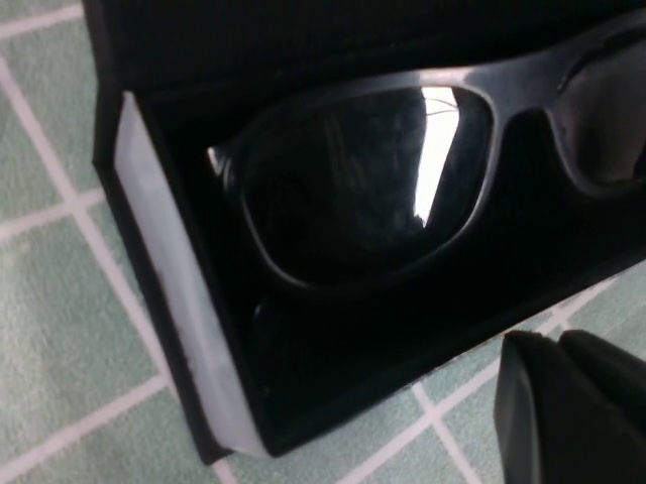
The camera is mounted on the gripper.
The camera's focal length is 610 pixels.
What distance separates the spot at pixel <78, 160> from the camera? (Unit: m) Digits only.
0.138
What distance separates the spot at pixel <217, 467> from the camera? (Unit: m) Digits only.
0.139
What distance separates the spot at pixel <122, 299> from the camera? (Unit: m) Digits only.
0.136
